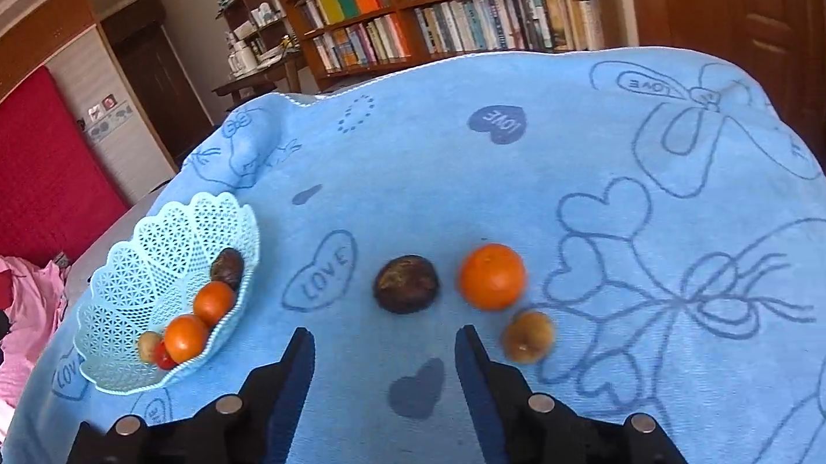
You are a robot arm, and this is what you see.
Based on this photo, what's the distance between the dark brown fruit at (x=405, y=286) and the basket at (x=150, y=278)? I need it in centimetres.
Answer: 28.6
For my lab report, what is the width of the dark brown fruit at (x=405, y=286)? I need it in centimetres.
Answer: 4.1
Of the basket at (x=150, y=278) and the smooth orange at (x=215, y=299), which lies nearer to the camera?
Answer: smooth orange
